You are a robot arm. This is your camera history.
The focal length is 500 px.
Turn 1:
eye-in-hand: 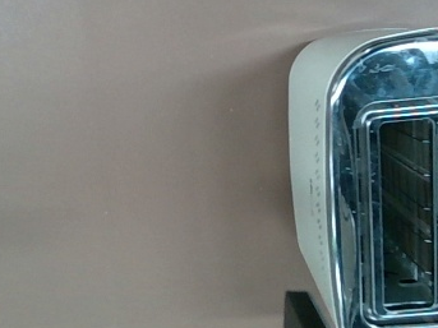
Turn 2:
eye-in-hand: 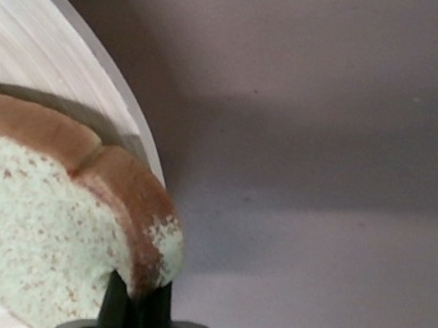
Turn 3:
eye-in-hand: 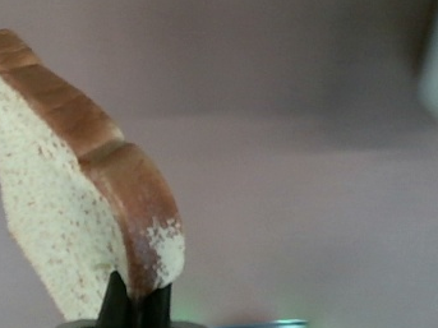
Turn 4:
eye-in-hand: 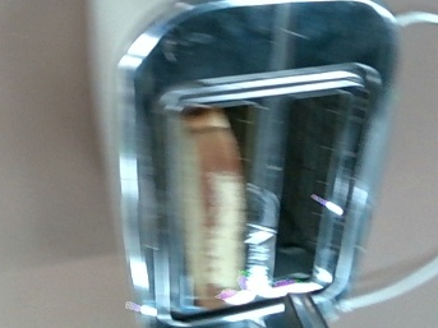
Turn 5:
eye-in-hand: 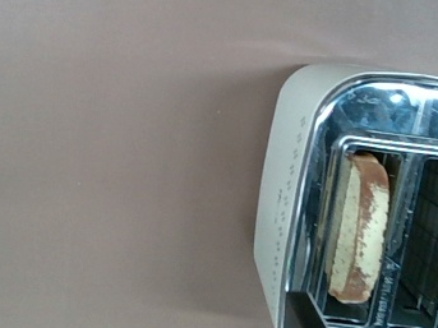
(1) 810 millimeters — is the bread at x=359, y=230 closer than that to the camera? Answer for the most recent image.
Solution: Yes.
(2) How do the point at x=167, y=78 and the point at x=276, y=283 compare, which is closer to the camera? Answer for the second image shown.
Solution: I'd say the point at x=167, y=78.
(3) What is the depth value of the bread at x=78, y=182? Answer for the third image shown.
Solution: That's 139 millimeters.
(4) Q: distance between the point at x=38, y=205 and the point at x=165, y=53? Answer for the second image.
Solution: It's about 75 millimeters.
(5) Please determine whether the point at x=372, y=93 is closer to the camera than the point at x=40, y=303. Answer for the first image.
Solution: Yes.
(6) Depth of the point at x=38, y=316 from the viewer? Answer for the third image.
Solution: Roughly 608 millimeters from the viewpoint.
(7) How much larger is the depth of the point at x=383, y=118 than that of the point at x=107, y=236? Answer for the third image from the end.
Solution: It's 355 millimeters deeper.
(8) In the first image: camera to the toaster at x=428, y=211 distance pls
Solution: Estimated at 368 millimeters.
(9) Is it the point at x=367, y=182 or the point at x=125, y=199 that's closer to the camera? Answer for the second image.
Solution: The point at x=125, y=199, by the look of it.
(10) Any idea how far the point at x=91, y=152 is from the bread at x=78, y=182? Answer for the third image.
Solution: Best guess: 10 millimeters.
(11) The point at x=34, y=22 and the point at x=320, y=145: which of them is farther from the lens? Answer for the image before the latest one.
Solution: The point at x=34, y=22.
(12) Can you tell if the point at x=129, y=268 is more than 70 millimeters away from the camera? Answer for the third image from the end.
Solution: Yes.
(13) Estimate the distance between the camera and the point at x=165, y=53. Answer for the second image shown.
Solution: It's roughly 189 millimeters from the lens.
